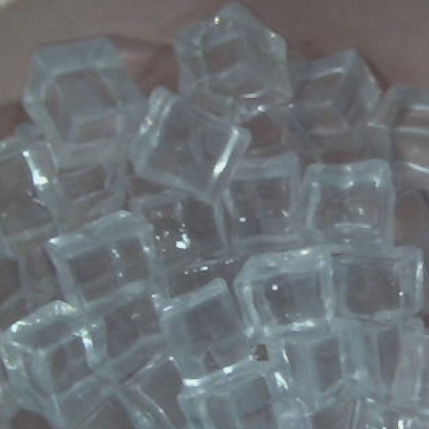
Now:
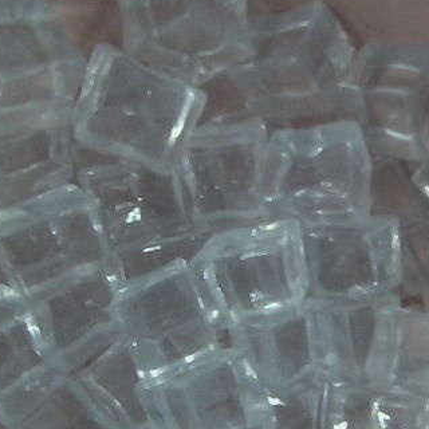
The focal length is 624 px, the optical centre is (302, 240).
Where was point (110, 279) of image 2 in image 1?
[154, 297]
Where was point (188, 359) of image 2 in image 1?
[226, 371]
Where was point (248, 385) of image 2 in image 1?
[280, 395]
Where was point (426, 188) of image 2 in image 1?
out of view
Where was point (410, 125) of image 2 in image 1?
out of view
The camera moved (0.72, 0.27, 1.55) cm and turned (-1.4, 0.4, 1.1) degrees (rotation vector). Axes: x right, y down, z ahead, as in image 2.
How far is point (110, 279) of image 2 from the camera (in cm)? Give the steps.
Match in image 1: (154, 297)
Lens distortion: small
With the camera's turn undone = (154, 297) rotated by (1.4, -0.4, -1.1) degrees = (151, 285)
Disparity in x = 151 − 110 = 41 px
Pixels from centre = 151 − 302 = -151 px
Depth = (focal length × move right − pixels from centre × move ahead) ÷ disparity = (624 × 0.72 − (-151) × 1.55) ÷ 41 = (449.28 − (-234.05)) ÷ 41 = 683.33 ÷ 41 = 16.7 cm
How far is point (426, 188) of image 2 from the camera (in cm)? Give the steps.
Match in image 1: out of view, so can't triangulate
Depth by eye ≈ 18.3 cm
